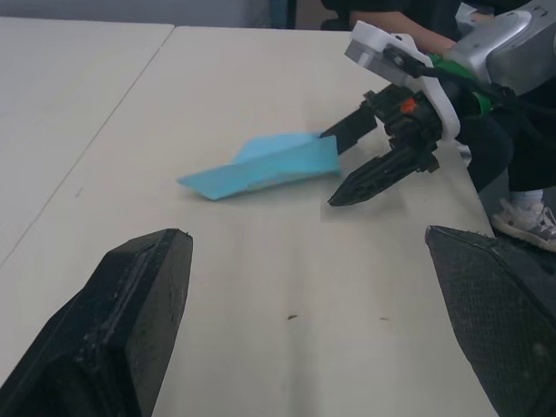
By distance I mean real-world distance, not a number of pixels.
Point column 488, row 377 lies at a distance from point column 494, row 242 of about 2.8 cm.
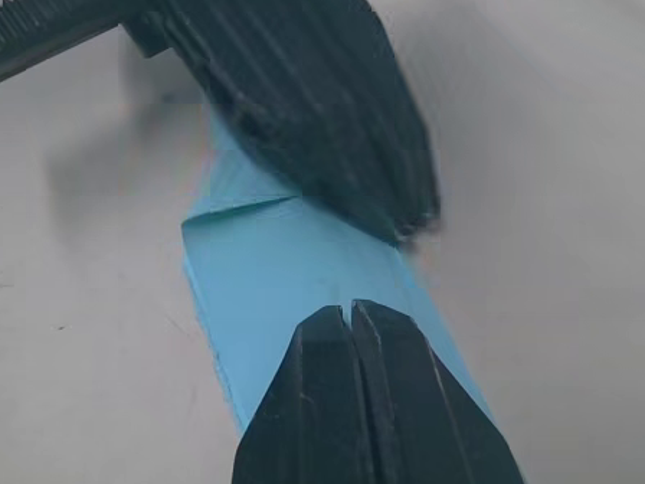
Point column 79, row 20 lies at a distance from point column 380, row 120 of about 6.5 cm.
